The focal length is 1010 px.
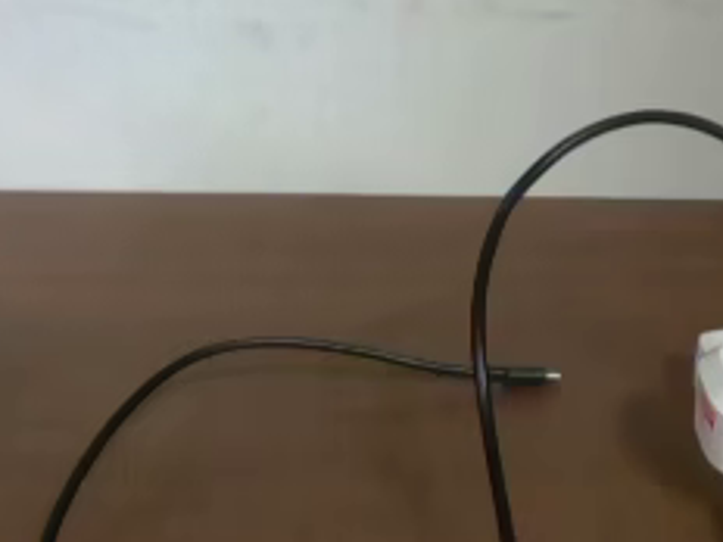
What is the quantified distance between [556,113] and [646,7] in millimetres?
82

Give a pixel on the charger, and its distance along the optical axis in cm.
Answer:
(500, 521), 34.1 cm

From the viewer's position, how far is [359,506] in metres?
0.380

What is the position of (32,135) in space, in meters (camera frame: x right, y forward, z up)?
(-0.186, 0.637, 0.079)

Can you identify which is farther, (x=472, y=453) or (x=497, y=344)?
(x=497, y=344)

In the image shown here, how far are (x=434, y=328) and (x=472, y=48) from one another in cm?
18.8

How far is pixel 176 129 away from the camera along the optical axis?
62.8 cm

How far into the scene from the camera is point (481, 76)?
1.963ft

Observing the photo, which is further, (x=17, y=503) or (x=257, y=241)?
(x=257, y=241)

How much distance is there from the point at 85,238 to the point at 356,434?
0.245 metres

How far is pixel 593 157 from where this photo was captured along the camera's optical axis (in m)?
0.616

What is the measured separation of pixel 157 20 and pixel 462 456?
328mm

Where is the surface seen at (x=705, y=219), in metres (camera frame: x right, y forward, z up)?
(0.212, 0.597, 0.032)

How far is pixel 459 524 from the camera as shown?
1.199 ft

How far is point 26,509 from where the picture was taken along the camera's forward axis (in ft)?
1.277

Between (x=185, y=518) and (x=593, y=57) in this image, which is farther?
(x=593, y=57)

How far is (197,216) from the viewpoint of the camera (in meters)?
0.617

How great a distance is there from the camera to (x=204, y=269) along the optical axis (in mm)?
556
